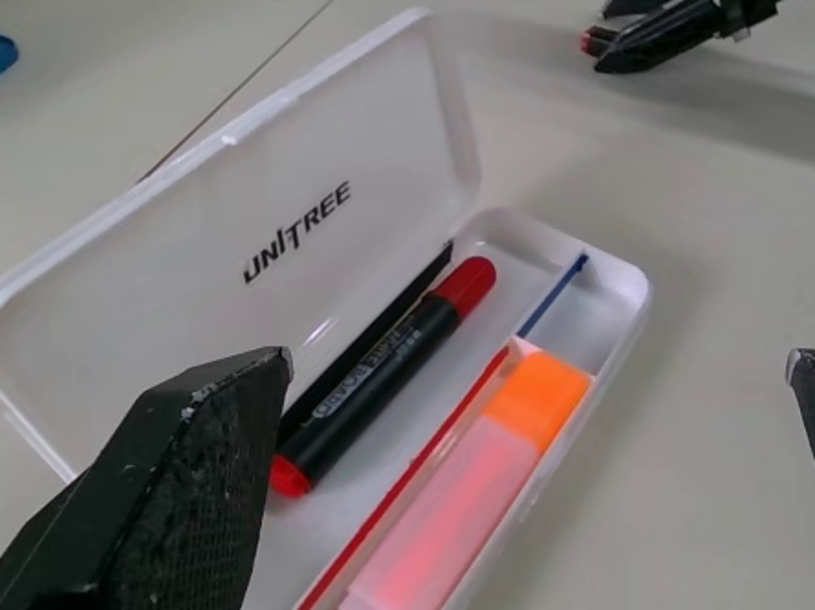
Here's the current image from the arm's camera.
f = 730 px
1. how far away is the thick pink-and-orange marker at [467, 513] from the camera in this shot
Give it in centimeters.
23.5
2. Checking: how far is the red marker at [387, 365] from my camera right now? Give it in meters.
0.262
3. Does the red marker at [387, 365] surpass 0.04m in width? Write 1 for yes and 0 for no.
0
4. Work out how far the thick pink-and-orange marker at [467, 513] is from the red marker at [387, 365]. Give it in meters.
0.061
